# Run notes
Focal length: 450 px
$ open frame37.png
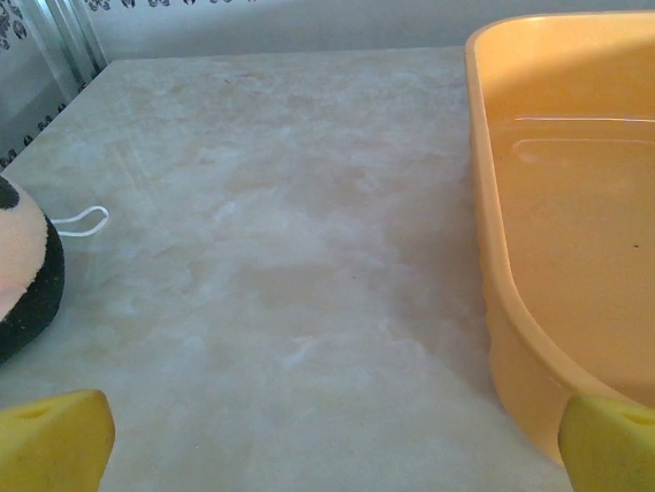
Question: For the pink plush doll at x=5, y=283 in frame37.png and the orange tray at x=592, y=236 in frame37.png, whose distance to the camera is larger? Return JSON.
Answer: {"answer": "orange tray"}

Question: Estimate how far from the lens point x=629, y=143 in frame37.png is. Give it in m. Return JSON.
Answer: {"answer_m": 0.258}

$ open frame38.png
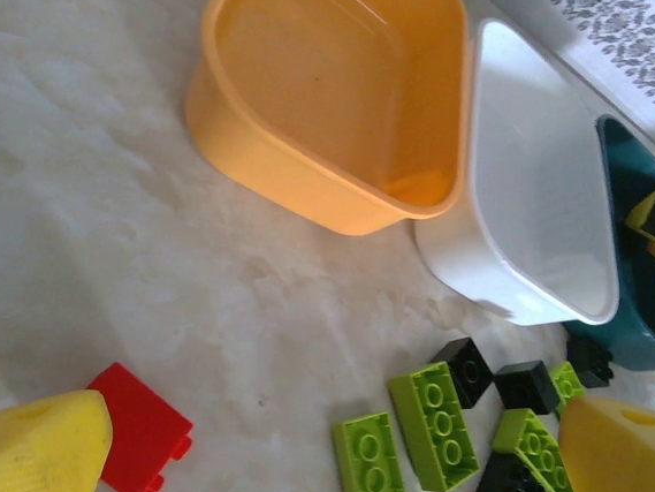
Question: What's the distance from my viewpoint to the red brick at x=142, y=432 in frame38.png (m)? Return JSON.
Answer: {"answer_m": 0.170}

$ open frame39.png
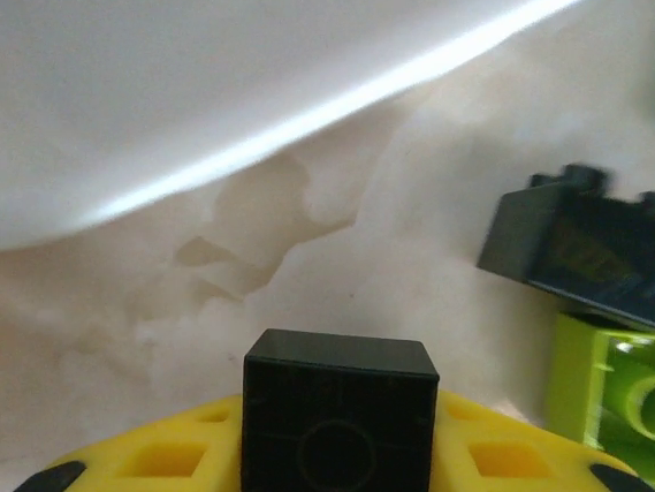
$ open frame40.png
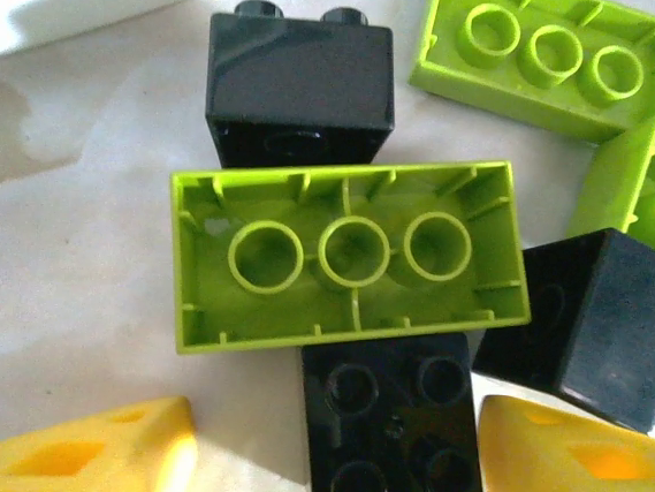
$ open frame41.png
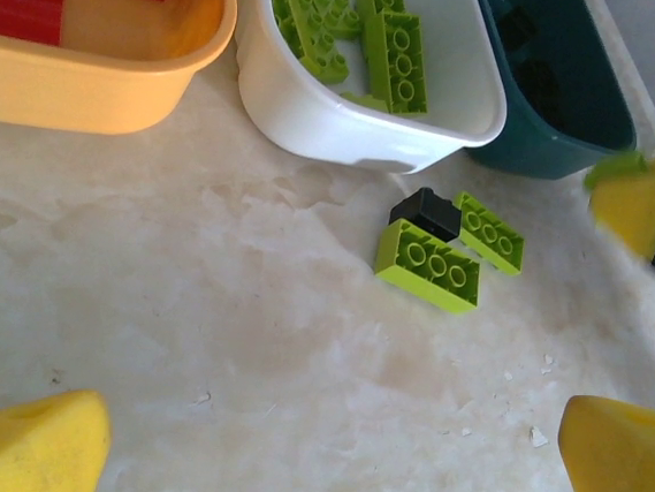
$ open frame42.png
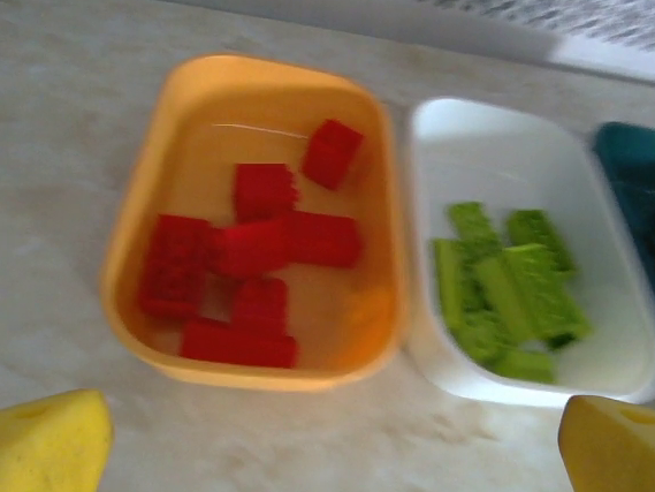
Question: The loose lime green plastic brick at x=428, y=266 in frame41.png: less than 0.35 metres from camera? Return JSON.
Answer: {"answer": true}

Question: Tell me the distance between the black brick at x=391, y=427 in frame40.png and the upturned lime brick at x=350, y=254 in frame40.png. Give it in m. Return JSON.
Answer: {"answer_m": 0.034}

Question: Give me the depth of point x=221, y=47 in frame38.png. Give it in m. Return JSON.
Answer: {"answer_m": 0.280}

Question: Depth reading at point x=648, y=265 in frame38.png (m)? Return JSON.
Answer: {"answer_m": 0.488}

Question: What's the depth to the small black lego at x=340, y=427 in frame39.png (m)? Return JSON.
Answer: {"answer_m": 0.070}

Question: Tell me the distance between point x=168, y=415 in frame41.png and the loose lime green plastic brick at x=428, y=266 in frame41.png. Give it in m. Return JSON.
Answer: {"answer_m": 0.156}

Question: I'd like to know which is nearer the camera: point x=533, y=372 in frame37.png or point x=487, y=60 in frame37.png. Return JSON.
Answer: {"answer": "point x=533, y=372 in frame37.png"}

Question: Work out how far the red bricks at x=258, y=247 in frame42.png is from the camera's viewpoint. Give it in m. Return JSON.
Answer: {"answer_m": 0.282}

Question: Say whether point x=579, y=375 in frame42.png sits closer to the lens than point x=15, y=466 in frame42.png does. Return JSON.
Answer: {"answer": false}

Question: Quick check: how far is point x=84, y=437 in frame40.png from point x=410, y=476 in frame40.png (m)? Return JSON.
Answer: {"answer_m": 0.054}

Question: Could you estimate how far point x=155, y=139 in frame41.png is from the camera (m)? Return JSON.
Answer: {"answer_m": 0.226}

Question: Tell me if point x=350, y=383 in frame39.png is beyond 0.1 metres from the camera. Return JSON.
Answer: {"answer": false}

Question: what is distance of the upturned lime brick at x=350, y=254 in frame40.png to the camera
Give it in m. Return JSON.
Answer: {"answer_m": 0.094}

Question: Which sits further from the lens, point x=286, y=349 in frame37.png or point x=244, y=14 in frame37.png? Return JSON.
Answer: {"answer": "point x=244, y=14 in frame37.png"}

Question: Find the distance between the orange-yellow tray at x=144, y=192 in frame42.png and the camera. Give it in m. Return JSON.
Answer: {"answer_m": 0.273}

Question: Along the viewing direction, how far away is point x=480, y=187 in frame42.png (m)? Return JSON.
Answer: {"answer_m": 0.414}

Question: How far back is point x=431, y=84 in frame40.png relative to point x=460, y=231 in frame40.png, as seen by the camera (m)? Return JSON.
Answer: {"answer_m": 0.021}

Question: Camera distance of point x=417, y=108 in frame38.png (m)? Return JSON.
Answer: {"answer_m": 0.337}

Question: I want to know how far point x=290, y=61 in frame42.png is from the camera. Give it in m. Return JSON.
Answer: {"answer_m": 0.462}

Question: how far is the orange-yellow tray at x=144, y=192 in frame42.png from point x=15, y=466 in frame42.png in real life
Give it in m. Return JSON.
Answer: {"answer_m": 0.225}

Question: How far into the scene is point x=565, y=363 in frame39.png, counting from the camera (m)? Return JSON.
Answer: {"answer_m": 0.101}

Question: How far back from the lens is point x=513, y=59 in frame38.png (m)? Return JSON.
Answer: {"answer_m": 0.403}

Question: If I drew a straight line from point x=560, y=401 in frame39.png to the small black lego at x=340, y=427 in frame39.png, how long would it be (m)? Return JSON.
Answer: {"answer_m": 0.061}

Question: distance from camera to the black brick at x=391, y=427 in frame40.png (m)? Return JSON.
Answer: {"answer_m": 0.079}

